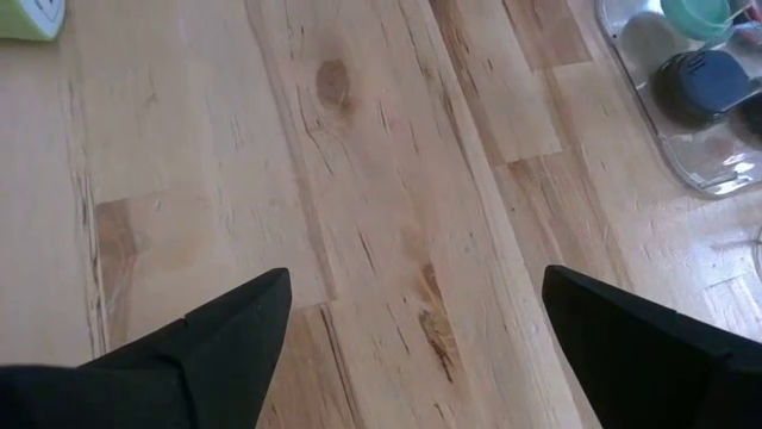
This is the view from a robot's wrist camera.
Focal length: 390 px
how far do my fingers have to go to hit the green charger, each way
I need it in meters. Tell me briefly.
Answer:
The green charger is 0.157 metres left, 0.076 metres up and 0.079 metres forward.
